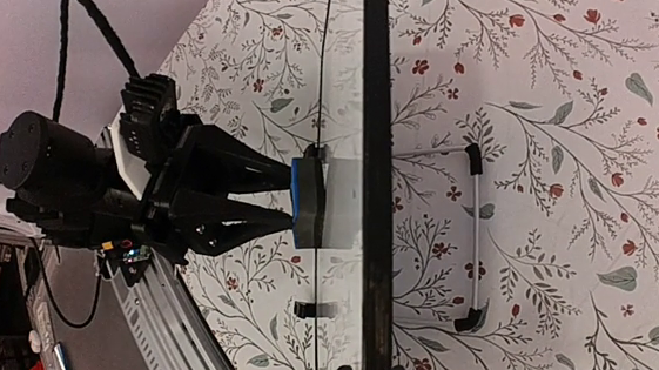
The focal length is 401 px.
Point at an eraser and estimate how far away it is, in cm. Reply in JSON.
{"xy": [308, 206], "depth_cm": 25.0}
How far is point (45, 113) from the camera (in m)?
0.549
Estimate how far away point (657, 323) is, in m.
0.242
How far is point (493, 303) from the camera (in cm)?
30.6
